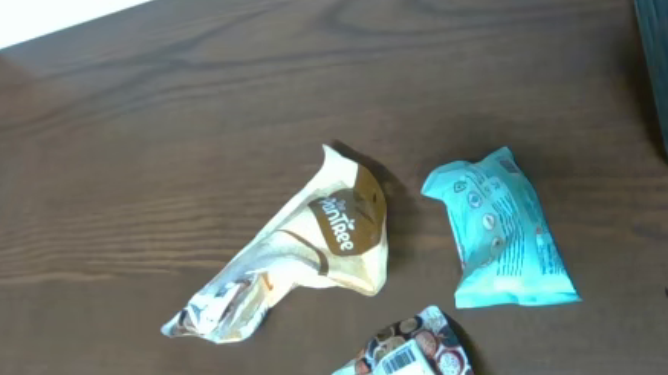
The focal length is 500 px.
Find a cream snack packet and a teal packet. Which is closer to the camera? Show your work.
Cream snack packet: at (318, 248), depth ≈ 37.3 cm
Teal packet: at (515, 273), depth ≈ 32.7 cm
Depths: 32.7 < 37.3
Closer to the camera: teal packet
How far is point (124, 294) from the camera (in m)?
0.495
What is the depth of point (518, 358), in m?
0.345
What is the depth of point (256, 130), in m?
0.490
